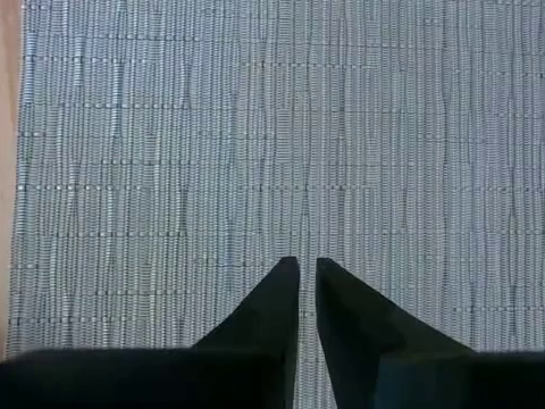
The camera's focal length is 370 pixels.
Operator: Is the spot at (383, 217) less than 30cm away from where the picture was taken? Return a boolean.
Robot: True
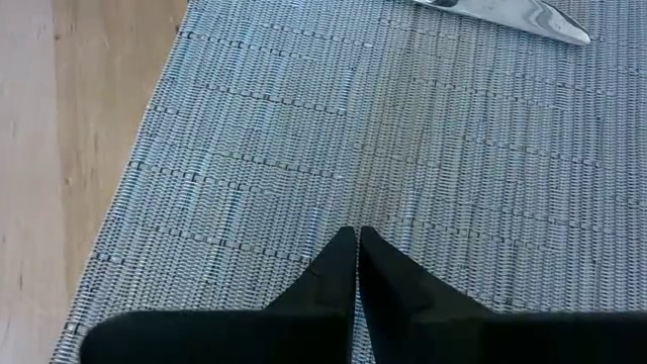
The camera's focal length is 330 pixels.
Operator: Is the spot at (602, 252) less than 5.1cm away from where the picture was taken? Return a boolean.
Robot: False
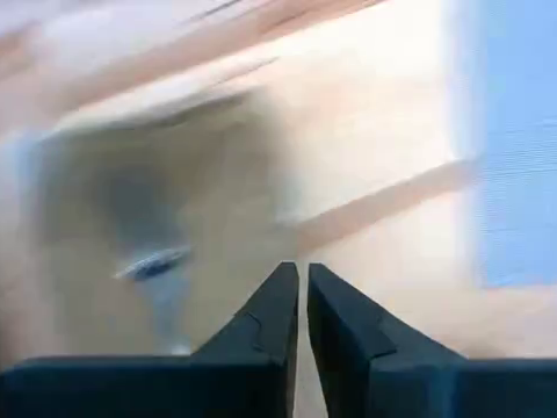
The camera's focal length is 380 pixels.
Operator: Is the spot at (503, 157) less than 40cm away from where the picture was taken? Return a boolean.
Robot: True
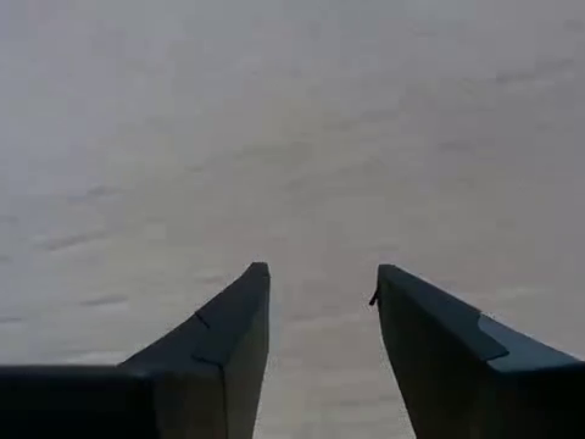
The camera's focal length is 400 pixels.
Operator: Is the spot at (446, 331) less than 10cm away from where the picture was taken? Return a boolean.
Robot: True
